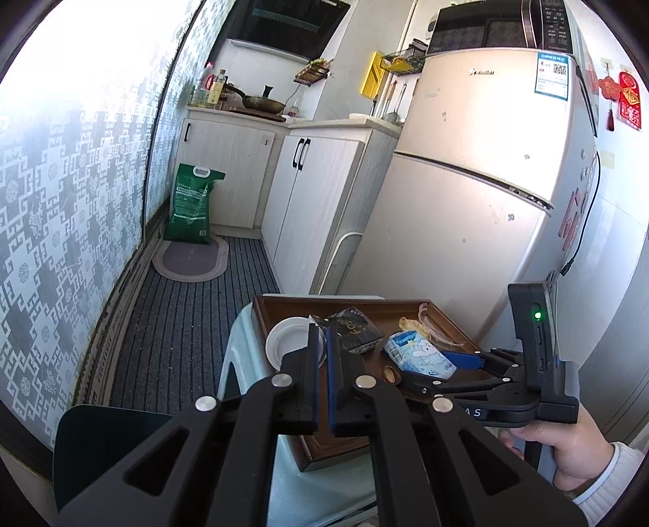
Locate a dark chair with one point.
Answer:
[102, 442]

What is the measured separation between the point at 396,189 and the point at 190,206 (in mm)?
1077

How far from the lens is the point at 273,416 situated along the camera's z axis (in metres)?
0.06

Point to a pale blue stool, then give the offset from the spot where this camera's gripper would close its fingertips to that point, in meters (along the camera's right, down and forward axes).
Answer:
(243, 365), offset (-0.082, 0.067, 0.109)

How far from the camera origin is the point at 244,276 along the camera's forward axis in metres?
1.12

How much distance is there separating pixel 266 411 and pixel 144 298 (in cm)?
94.4

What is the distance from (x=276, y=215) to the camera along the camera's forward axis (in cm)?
118.4

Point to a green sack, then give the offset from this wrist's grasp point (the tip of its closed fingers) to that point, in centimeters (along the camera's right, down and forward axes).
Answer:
(191,207), offset (-69.2, -35.9, 103.2)

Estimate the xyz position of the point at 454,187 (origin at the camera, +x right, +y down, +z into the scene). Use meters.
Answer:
(0.235, -0.144, 0.383)

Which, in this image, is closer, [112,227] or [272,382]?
[272,382]

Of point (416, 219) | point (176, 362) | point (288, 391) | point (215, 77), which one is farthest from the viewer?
point (215, 77)

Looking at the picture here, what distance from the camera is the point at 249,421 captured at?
0.188ft

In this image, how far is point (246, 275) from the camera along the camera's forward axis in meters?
1.14

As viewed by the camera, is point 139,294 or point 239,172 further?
point 239,172

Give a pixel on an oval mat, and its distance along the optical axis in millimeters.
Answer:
(191, 264), 1055 millimeters

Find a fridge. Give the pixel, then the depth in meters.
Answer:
(467,203), 0.359 meters

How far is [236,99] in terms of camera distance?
50.00 inches

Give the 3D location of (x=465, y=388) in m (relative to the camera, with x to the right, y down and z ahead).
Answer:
(0.111, 0.093, 0.153)

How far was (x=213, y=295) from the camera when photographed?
36.57 inches

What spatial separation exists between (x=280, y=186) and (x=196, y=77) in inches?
36.02

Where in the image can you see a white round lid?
[286,343]

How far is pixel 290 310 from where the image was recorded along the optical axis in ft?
0.87

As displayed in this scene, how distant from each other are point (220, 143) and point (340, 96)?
75.6cm
